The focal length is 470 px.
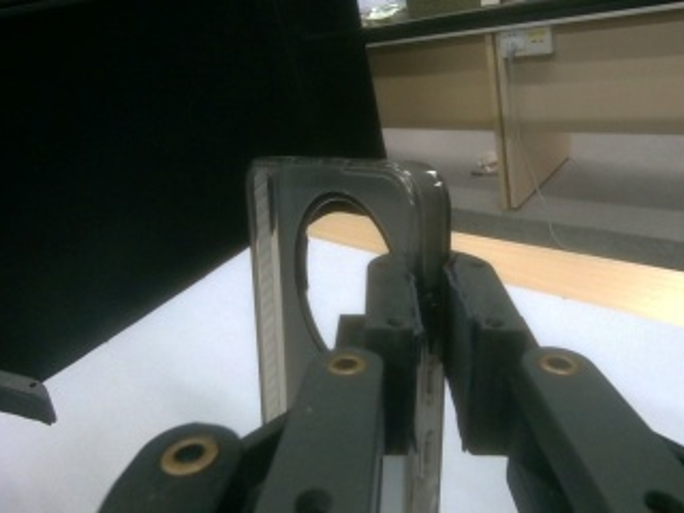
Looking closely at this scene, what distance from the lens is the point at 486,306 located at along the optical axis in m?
0.081

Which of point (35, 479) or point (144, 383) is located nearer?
point (35, 479)

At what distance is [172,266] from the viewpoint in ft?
4.198

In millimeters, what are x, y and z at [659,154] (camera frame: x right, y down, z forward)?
(1432, -459, 1969)

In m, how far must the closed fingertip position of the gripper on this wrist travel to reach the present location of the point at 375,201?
0.026

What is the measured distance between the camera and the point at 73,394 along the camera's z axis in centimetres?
44.6

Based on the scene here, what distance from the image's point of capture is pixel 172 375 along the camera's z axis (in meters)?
0.432

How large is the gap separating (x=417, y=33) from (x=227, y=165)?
65.9cm

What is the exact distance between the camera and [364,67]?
137.1cm

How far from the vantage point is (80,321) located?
44.08 inches

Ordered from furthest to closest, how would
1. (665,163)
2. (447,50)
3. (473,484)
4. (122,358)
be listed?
(665,163) → (447,50) → (122,358) → (473,484)

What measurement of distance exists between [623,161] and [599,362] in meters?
2.077

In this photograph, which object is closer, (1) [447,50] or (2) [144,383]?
(2) [144,383]

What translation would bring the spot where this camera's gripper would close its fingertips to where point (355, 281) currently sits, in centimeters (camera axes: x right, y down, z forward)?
(-0.3, 1.7, 37.7)

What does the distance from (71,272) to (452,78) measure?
1409 mm

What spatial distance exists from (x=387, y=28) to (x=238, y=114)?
503 millimetres

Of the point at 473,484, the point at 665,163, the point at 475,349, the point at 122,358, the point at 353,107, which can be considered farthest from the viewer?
the point at 665,163

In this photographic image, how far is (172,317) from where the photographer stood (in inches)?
20.39

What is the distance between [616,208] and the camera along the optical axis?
1.701 metres

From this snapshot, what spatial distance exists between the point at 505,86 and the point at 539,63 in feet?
0.475

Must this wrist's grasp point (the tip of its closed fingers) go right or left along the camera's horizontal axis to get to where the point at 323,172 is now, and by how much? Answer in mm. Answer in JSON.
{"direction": "left", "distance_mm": 24}

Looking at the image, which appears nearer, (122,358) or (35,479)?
(35,479)

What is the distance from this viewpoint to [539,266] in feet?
1.500

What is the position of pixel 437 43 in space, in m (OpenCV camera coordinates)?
(0.356, -0.792, 1.703)

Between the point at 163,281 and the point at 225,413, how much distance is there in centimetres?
97.2

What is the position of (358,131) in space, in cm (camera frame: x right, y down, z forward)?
(5.4, -39.9, 148.6)

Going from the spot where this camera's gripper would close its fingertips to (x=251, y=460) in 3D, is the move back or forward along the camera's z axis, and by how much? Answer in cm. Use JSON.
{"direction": "back", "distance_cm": 4.8}
